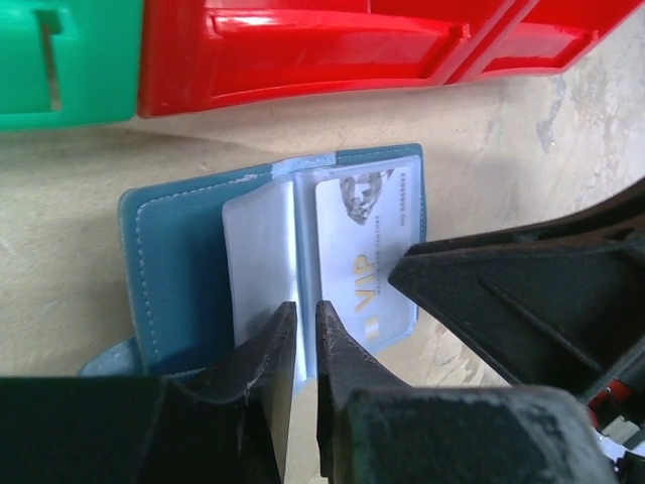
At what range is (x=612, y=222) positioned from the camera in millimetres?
153

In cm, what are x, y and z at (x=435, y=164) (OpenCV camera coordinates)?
(6.0, -4.5, 21.8)

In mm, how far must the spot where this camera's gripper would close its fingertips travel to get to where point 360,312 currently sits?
40

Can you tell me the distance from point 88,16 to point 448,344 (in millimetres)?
260

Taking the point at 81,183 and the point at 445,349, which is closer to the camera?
the point at 81,183

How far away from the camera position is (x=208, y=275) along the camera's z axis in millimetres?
132

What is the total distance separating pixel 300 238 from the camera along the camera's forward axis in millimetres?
153

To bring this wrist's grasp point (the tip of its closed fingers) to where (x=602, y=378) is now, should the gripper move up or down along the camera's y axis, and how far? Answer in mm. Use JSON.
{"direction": "down", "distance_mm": 19}

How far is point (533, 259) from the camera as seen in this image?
0.139 meters

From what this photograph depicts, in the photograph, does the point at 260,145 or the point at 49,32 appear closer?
the point at 49,32

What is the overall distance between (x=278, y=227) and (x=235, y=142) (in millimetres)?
34

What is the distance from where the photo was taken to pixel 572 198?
0.358m

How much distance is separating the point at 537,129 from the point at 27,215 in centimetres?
31.0

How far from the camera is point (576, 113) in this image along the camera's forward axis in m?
0.328

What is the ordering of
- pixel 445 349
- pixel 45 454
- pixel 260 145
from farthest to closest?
pixel 445 349 > pixel 260 145 > pixel 45 454

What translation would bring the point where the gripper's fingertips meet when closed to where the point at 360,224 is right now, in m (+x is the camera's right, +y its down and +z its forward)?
(0.022, -0.034, 0.020)

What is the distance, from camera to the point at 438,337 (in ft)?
0.848

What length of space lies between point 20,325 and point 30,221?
0.030 m

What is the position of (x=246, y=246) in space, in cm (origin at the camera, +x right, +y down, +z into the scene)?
(-2.8, 0.0, 13.4)

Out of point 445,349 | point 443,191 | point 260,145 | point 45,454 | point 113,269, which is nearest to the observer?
point 45,454

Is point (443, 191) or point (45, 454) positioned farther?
point (443, 191)

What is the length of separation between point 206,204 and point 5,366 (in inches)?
2.88

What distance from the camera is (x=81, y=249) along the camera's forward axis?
0.117 meters

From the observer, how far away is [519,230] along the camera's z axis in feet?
0.550

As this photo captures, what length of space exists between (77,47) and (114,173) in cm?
5.5

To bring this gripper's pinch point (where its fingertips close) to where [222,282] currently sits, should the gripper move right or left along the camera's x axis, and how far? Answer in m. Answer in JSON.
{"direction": "left", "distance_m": 0.028}

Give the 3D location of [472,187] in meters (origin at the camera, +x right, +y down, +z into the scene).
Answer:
(0.091, -0.037, 0.246)
